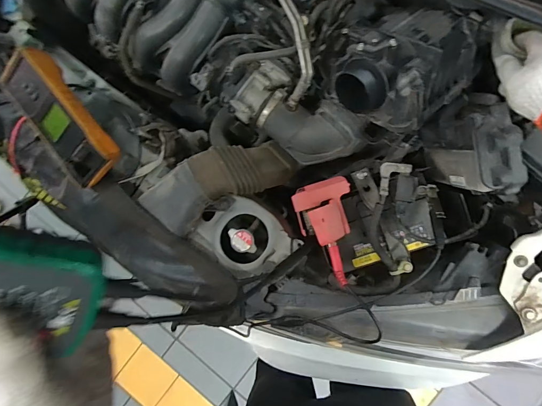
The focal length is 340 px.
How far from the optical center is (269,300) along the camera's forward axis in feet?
1.963

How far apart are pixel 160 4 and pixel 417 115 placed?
18.04 inches

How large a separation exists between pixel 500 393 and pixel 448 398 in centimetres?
18.4

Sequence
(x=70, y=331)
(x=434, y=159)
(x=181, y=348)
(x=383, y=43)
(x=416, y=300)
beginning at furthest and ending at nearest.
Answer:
(x=181, y=348) → (x=434, y=159) → (x=416, y=300) → (x=383, y=43) → (x=70, y=331)

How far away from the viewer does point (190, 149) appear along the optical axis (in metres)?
0.732

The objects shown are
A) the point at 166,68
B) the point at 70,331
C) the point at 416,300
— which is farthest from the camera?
the point at 166,68

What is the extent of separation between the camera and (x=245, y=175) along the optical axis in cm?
57.0

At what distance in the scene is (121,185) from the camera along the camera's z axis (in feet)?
2.051

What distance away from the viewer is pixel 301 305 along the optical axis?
566mm

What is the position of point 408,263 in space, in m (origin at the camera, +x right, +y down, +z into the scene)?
(0.226, 0.098, 0.565)

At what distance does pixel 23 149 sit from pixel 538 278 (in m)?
0.937

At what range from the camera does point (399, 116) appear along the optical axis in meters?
0.462

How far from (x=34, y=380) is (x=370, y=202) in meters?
0.500

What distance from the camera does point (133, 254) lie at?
680 mm

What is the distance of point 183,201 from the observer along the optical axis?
59.0 cm

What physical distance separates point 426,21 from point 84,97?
0.594 metres

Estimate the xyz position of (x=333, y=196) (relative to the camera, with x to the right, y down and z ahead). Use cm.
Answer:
(10.2, -1.2, 55.1)

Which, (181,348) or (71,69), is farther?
(181,348)

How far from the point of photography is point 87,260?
207 mm

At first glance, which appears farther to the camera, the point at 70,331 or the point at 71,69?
the point at 71,69

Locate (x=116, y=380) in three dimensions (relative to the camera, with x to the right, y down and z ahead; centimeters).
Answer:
(-63.9, 72.8, 140.1)

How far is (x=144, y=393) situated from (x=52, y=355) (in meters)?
1.488

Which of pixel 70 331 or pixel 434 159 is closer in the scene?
pixel 70 331
